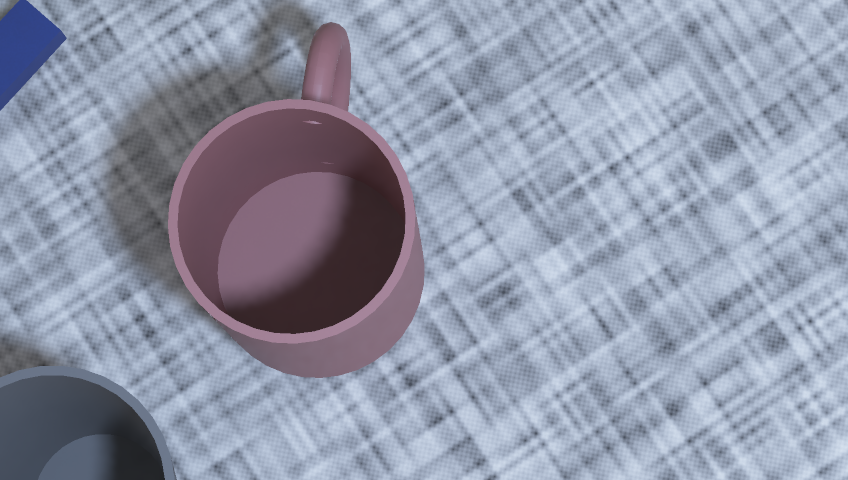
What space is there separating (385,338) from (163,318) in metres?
0.089

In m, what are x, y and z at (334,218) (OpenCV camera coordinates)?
(-0.032, -0.008, 0.811)

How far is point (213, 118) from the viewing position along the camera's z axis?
2.696ft

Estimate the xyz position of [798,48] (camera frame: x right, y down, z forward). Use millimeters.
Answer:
(136, -70, 820)

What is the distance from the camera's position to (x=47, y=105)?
0.824 meters

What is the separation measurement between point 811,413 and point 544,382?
95 millimetres

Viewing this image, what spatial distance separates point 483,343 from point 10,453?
170 millimetres

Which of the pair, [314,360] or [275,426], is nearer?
[314,360]

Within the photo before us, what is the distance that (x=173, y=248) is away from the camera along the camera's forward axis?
0.702m

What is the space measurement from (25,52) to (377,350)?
0.553ft

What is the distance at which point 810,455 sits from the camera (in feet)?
2.615

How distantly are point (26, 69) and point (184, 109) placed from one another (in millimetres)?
58

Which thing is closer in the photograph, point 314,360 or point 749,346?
point 314,360

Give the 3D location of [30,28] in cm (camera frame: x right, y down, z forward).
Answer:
(-14.2, -7.6, 81.6)

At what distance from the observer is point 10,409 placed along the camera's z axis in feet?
2.401

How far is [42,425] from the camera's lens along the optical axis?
2.511ft

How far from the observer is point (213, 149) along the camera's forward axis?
2.347 feet

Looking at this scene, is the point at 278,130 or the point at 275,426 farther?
the point at 275,426

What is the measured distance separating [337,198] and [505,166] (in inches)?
2.43

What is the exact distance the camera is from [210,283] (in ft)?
2.548

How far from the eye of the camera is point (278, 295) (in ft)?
2.647
